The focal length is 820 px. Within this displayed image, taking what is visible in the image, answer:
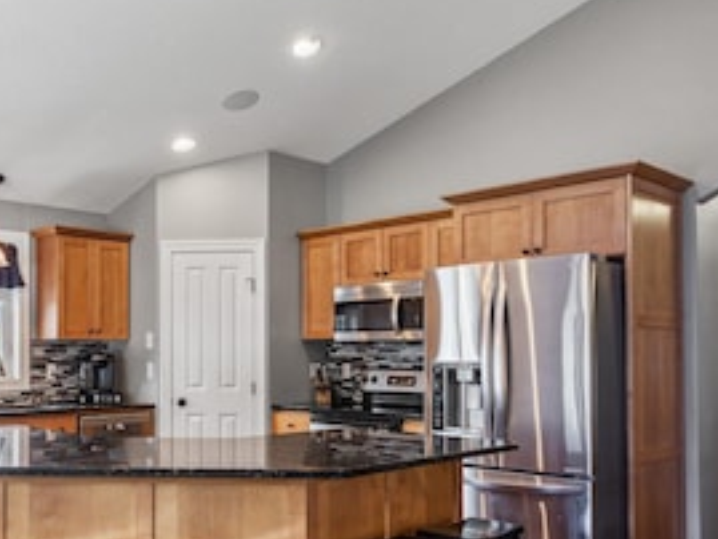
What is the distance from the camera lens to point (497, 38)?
559 cm

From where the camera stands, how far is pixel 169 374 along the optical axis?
235 inches

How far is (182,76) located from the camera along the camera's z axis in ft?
16.1

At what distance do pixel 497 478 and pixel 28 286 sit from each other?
3.73 metres

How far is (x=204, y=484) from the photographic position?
2863 mm

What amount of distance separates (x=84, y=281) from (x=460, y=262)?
9.39ft

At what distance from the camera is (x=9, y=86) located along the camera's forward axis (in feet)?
14.9

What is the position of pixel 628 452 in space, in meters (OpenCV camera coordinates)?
(1.37, 0.97, 4.49)

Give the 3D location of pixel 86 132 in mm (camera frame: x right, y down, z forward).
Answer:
(-1808, -910, 5302)

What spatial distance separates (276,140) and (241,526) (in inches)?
147

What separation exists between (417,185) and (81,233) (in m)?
2.53

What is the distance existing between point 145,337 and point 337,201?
6.12 ft

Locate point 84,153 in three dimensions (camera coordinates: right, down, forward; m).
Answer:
(-1.93, -0.81, 5.58)

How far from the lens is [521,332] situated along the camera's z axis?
448 centimetres

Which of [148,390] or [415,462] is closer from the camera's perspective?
[415,462]

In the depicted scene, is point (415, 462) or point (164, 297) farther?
point (164, 297)

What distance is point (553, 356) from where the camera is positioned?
4.36 metres

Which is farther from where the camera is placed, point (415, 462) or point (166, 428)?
point (166, 428)

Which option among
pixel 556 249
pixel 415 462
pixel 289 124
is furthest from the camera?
pixel 289 124

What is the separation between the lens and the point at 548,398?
435 centimetres

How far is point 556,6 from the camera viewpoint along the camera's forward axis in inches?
214

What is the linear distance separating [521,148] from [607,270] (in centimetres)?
146

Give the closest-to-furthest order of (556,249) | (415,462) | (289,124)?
(415,462) < (556,249) < (289,124)
